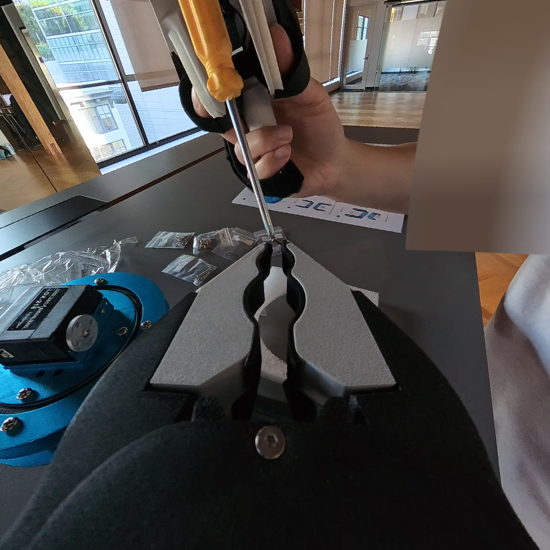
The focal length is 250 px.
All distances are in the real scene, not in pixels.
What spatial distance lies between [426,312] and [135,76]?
180.51 inches

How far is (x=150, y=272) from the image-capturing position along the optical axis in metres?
0.320

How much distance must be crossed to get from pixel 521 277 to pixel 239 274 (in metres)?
0.280

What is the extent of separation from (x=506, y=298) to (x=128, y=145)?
4.498 meters

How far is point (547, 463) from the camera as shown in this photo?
0.561ft

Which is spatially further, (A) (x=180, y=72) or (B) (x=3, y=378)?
(A) (x=180, y=72)

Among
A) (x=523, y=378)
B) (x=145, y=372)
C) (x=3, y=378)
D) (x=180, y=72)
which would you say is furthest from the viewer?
(x=523, y=378)

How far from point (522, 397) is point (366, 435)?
0.238 m

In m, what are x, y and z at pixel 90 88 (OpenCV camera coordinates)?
(-2.235, -2.265, 3.003)

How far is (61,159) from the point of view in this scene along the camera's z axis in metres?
2.419

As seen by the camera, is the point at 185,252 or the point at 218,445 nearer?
the point at 218,445

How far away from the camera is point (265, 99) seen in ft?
0.599

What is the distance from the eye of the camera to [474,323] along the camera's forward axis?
0.236m

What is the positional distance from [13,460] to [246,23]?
0.843 feet

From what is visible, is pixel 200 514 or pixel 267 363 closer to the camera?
pixel 200 514

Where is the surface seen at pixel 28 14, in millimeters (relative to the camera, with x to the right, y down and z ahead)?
(-2380, -2519, 2373)

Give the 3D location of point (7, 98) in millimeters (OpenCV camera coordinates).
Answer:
(-2149, -1423, 2006)

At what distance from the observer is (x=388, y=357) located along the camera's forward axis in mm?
71

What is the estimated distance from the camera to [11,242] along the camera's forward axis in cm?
39.5

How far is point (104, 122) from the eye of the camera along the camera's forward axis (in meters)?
3.249

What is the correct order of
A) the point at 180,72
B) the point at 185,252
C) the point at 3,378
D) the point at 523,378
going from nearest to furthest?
the point at 3,378, the point at 180,72, the point at 523,378, the point at 185,252

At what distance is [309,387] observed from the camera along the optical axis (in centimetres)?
7.2

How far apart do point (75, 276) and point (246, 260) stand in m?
0.311
